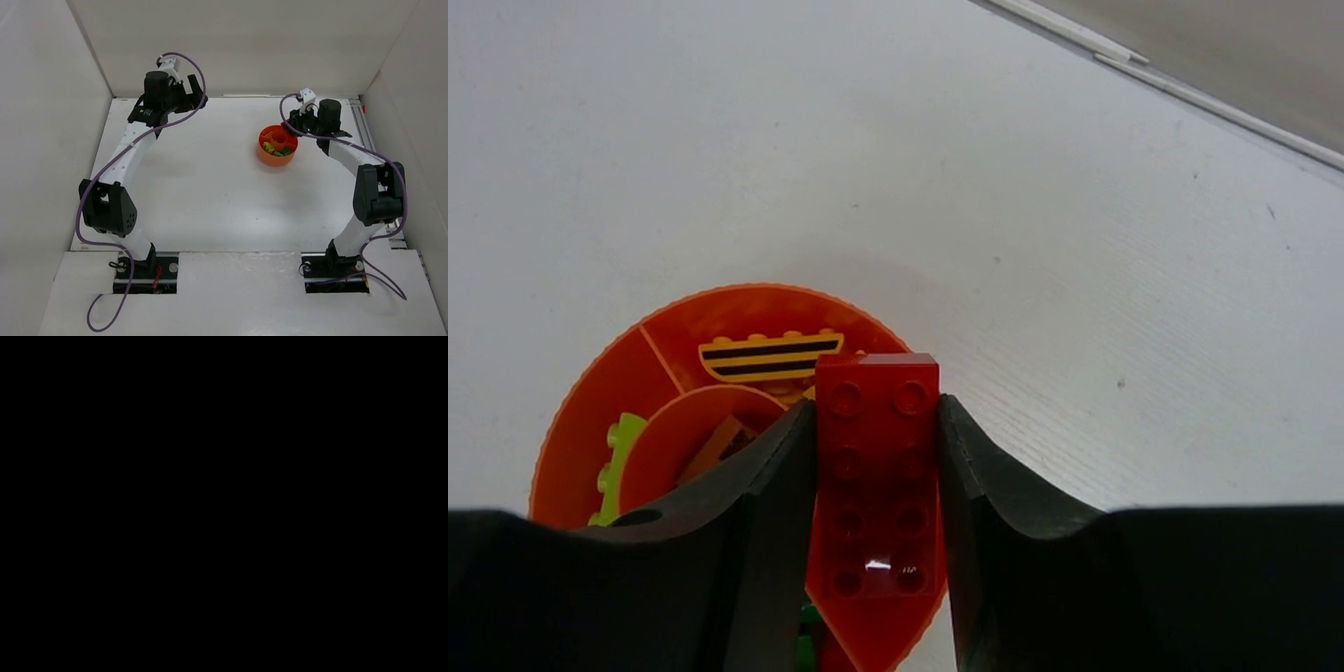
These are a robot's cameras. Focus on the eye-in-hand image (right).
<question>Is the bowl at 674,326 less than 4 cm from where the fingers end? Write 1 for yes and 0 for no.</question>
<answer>0</answer>
